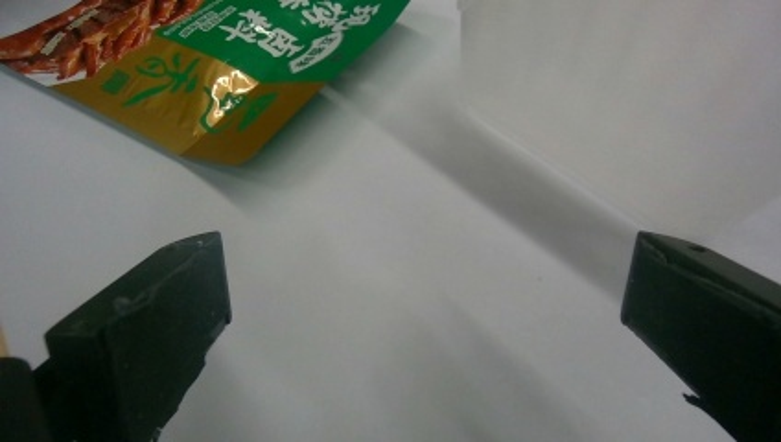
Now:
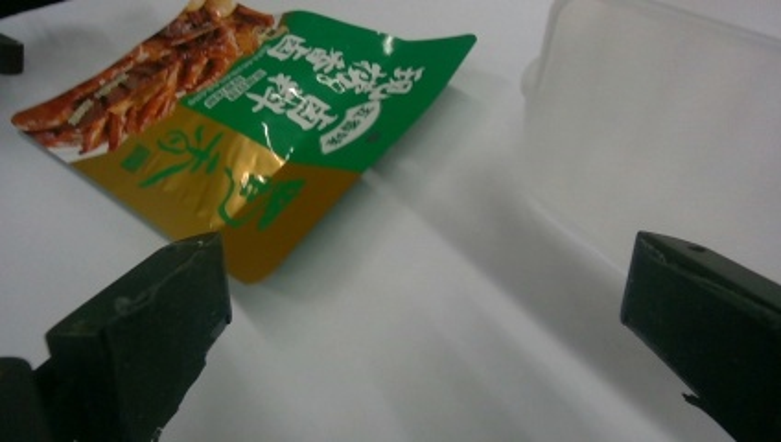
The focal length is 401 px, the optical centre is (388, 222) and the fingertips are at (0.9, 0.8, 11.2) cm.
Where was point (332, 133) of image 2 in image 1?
[300, 58]
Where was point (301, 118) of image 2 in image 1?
[271, 47]
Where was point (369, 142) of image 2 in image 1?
[332, 61]
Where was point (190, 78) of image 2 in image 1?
[163, 13]
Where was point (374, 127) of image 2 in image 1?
[337, 51]
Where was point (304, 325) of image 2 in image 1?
[280, 204]
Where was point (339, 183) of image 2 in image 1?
[307, 93]
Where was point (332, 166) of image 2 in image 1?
[300, 81]
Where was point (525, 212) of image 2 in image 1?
[467, 122]
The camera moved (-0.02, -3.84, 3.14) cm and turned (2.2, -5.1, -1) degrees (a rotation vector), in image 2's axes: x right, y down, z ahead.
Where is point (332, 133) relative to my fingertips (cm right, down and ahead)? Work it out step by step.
In image 1: (300, 58)
Lens distortion: small
Without the rotation = (300, 58) rotated by (-2.2, 5.1, 1) degrees = (340, 77)
Disparity in y = 77 - 133 = -56 px
Pixels from centre = 77 - 222 = -145 px
Depth = (focal length · move down - pixels from centre · move ahead) / disparity = (401 · (-3.84) - (-145) · 3.14) / (-56) = (-1539.84 - (-455.3)) / (-56) = -1084.54 / (-56) = 19.4 cm
Right of the camera = (x - centre x) · depth / focal length = (332 - 388) · 19.4 / 401 = -2.7 cm
Down from the camera = (y - centre y) · depth / focal length = (133 - 222) · 19.4 / 401 = -4.3 cm
Offset = (right, down, depth) - fingertips = (-2.7, -4.3, 19.4) - (0.9, 0.8, 11.2) = (-3.6, -5.1, 8.2) cm
Would the fingertips close on that exact spot? no
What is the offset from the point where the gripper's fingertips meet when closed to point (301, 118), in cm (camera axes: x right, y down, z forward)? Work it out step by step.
In image 1: (271, 47)
Lens distortion: small
Without the rotation = (271, 47) rotated by (-2.2, 5.1, 1) degrees = (313, 67)
Disparity in y = 67 - 118 = -51 px
Pixels from centre = 67 - 222 = -155 px
Depth = (focal length · move down - pixels from centre · move ahead) / disparity = (401 · (-3.84) - (-155) · 3.14) / (-51) = (-1539.84 - (-486.7)) / (-51) = -1053.14 / (-51) = 20.6 cm
Right of the camera = (x - centre x) · depth / focal length = (301 - 388) · 20.6 / 401 = -4.5 cm
Down from the camera = (y - centre y) · depth / focal length = (118 - 222) · 20.6 / 401 = -5.3 cm
Offset = (right, down, depth) - fingertips = (-4.5, -5.3, 20.6) - (0.9, 0.8, 11.2) = (-5.4, -6.1, 9.4) cm
Would the fingertips close on that exact spot? no
